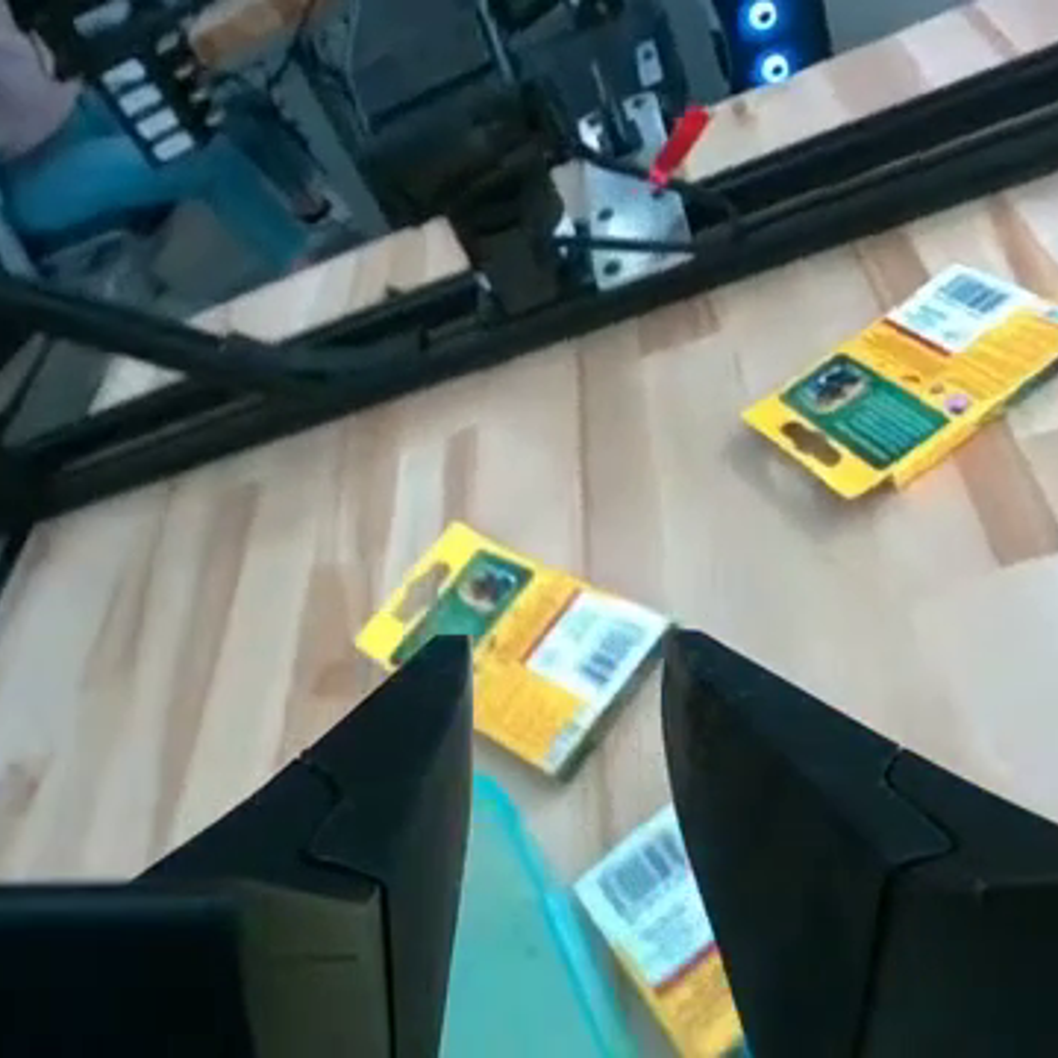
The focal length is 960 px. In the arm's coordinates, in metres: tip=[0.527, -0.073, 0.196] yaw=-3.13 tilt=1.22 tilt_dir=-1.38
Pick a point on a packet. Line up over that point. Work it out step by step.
Packet: pixel (512, 645)
Going straight down, the gripper lands: below the image
Gap right in the image ~ -0.089 m
Gap up in the image ~ 0.170 m
Image right, in the arm's axes = (cos(yaw), sin(yaw)) = (cos(-3.13), sin(-3.13)) = (-1.000, -0.012)
Image up, in the arm's axes = (-sin(yaw), cos(yaw)) = (0.012, -1.000)
Move = gap right * image right + gap up * image up = -0.089 * (-1.000, -0.012) + 0.170 * (0.012, -1.000) = (0.091, -0.169) m
Goal = tip + move = (0.527, -0.073) + (0.091, -0.169) = (0.618, -0.242) m
Length of the move = sqrt(0.091**2 + (-0.169)**2) = 0.192 m
Lined up before moving (within 0.02 m)? 0.192 >= 0.02, so no
